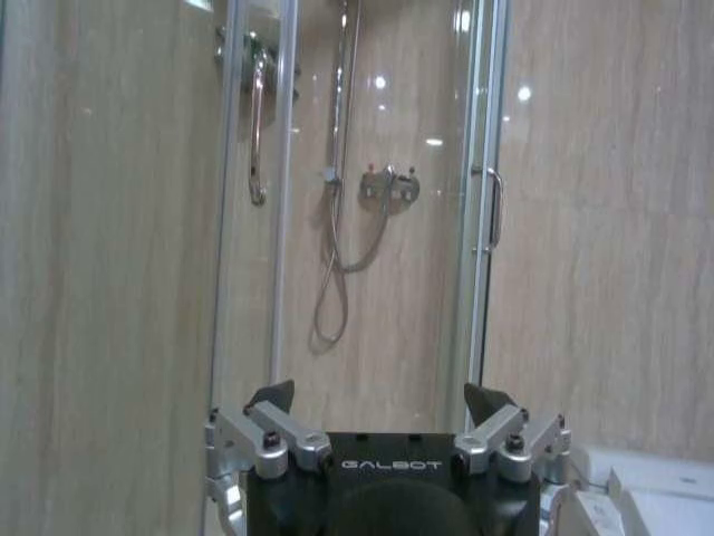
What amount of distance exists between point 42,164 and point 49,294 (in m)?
0.158

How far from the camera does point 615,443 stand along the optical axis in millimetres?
1187

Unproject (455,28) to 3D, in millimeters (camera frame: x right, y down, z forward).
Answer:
(332, -648, 1290)

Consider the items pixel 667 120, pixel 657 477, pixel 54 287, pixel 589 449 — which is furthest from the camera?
pixel 667 120

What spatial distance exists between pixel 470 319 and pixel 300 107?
0.838m

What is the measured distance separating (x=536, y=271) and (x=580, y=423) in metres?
0.399

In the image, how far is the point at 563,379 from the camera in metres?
1.212

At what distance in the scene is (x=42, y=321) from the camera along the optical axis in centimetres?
58.4

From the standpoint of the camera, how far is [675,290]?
121.0cm

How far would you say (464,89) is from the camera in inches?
45.75

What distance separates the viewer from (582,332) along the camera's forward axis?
47.92 inches

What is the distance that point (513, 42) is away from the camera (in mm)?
1243

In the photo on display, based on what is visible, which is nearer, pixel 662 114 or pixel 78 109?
pixel 78 109

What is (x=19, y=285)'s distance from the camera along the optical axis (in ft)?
1.846

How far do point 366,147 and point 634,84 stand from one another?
0.929 m

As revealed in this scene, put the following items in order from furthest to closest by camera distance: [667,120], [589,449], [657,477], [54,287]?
[667,120]
[589,449]
[657,477]
[54,287]

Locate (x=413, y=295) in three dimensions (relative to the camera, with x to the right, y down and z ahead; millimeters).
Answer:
(175, 60, 1249)

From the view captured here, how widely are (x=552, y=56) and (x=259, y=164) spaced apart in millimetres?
1166

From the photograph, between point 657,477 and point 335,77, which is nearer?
point 657,477

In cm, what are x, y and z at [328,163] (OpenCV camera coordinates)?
(-11.9, -28.9, 129.8)

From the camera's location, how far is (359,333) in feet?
4.119

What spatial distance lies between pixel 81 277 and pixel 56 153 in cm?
15.8

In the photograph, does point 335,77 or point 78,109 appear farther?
point 335,77
